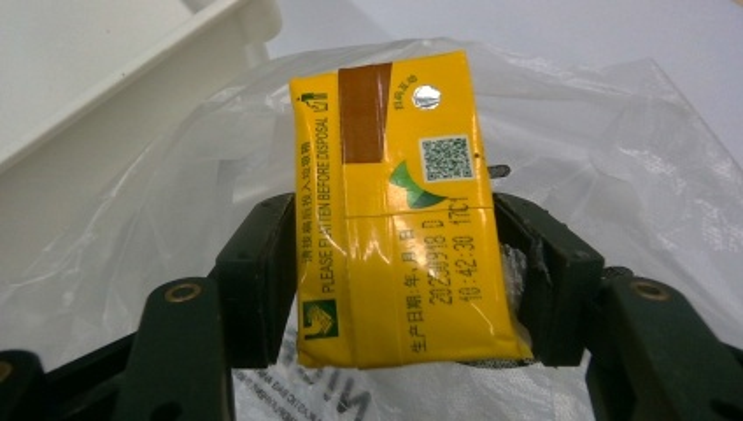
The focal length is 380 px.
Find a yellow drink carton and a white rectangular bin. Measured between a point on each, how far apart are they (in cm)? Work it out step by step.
Yellow drink carton: at (398, 211), depth ~ 7.3 cm
White rectangular bin: at (113, 79), depth ~ 12.6 cm
Difference across the image ~ 10.1 cm
Depth difference = 12.6 - 7.3 = 5.3 cm
Total distance = sqrt(difference across the image**2 + depth difference**2) = sqrt(10.1**2 + 5.3**2) = 11.4 cm
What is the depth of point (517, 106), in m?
0.177
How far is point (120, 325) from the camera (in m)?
0.165
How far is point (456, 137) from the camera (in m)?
0.076
